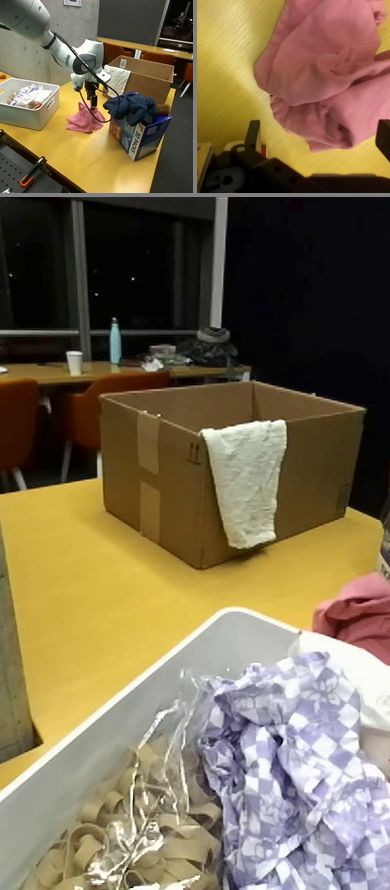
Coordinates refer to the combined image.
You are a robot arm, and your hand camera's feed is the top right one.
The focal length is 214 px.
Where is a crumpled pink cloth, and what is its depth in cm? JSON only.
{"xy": [328, 66], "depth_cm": 21.7}
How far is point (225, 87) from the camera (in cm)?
31.6
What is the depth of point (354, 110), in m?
0.216
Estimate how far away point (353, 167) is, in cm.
37.8
